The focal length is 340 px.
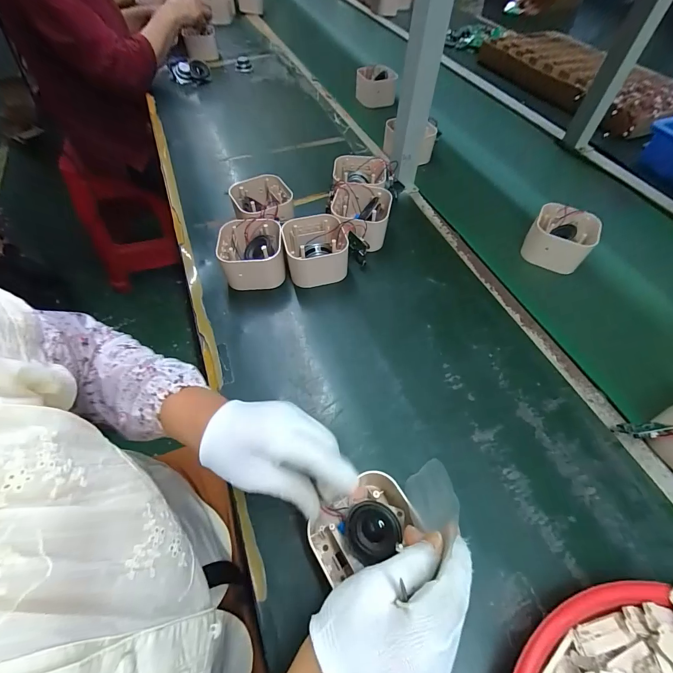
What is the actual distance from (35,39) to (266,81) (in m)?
0.53

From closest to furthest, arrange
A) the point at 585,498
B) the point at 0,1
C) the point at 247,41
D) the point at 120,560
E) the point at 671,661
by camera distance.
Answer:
the point at 120,560, the point at 671,661, the point at 585,498, the point at 0,1, the point at 247,41

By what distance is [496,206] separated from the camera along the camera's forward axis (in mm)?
554

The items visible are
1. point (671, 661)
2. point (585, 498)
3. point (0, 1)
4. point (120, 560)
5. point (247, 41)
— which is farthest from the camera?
point (247, 41)

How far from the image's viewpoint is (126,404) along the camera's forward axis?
338 millimetres

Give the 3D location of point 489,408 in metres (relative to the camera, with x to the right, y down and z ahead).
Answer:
(0.182, 0.085, 0.404)

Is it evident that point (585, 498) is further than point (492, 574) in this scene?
Yes

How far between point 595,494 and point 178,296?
1.47m

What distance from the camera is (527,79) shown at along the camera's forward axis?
886mm

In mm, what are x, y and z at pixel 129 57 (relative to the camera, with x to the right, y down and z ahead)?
(-479, -647, 794)

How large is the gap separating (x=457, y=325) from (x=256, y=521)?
33.9 centimetres

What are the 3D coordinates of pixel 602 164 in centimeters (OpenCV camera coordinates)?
(56.4, -36.6, 71.2)

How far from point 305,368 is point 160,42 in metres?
1.23

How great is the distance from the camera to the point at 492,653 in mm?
285

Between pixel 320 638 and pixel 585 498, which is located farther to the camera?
pixel 585 498

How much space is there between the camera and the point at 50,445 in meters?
0.21

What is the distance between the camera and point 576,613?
0.28m

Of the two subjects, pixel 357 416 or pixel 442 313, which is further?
pixel 442 313

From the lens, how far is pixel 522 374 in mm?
423

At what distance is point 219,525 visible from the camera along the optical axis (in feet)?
1.45

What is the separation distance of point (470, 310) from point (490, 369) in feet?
0.30

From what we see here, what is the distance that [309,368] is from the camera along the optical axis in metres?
0.44

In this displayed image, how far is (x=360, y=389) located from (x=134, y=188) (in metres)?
1.05
